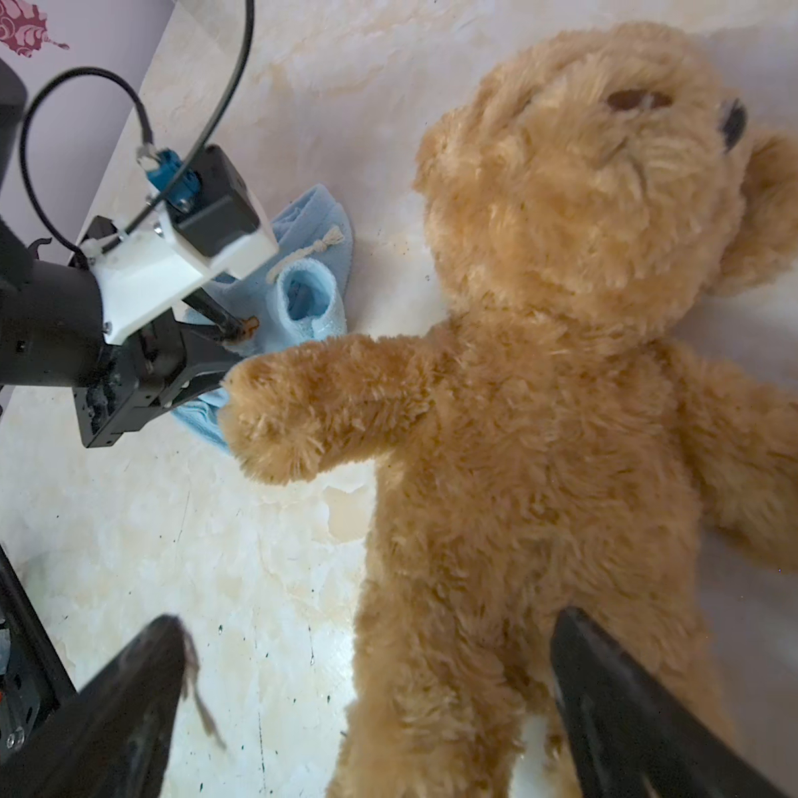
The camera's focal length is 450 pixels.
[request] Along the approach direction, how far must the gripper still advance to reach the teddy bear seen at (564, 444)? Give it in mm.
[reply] 49
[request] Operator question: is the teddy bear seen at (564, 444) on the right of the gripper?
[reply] Yes.
